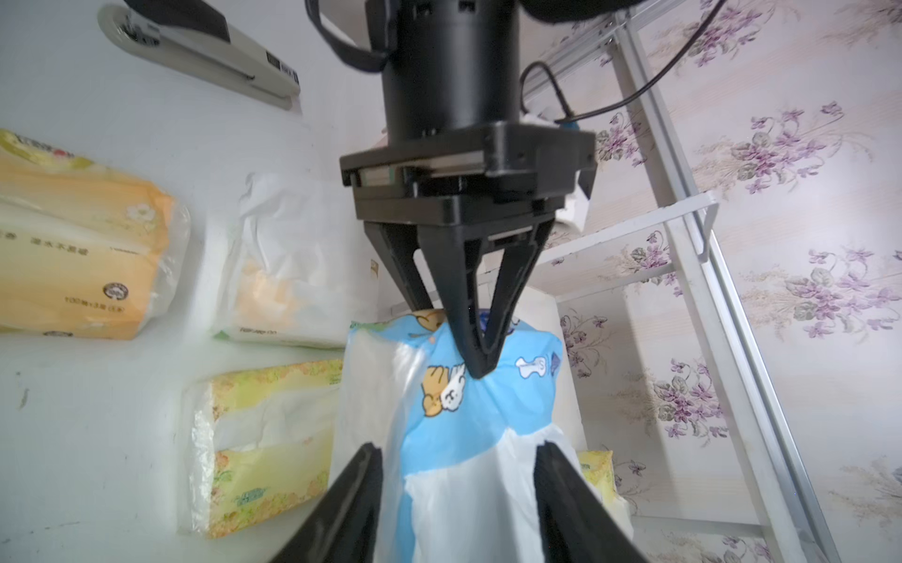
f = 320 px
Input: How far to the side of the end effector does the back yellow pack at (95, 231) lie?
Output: 22.2 cm to the left.
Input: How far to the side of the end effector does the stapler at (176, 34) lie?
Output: 23.9 cm to the left.
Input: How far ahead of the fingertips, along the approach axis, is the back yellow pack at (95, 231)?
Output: Approx. 12.1 cm.
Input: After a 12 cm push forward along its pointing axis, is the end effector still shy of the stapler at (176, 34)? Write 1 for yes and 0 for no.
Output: 1
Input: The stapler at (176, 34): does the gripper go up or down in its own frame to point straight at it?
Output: Up.
